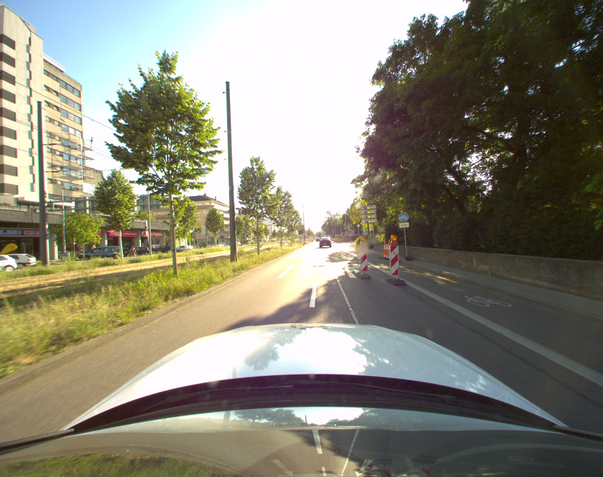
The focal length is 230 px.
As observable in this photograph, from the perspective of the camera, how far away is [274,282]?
8.02 metres

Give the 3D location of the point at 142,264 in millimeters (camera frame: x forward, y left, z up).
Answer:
(16215, 11750, -1941)

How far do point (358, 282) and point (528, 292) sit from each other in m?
4.33

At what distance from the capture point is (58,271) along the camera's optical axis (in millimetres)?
12345

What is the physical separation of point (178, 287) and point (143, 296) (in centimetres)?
89

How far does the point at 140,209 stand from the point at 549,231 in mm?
32114

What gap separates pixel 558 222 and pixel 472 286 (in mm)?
3300

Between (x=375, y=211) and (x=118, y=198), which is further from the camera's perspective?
(x=375, y=211)

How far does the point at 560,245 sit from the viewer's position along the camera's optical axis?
687cm

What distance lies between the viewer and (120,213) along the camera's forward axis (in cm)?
1673

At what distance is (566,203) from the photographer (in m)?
6.38

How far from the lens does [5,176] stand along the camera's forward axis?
109 feet

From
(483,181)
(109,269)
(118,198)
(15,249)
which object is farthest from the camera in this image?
(15,249)

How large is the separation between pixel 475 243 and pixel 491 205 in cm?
251

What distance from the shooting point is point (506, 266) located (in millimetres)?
7052

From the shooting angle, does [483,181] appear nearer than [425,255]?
Yes

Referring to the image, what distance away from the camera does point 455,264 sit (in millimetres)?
9734

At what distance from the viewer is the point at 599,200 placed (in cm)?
586

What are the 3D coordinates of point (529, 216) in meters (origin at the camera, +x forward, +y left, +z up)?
(8.76, -8.69, 0.80)

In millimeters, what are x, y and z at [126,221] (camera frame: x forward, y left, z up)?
(18136, 14393, 1262)

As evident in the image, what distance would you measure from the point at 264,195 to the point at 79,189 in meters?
53.4

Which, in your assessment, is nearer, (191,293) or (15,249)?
(191,293)

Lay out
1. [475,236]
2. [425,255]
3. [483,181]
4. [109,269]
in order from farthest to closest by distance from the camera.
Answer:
[109,269] → [425,255] → [475,236] → [483,181]
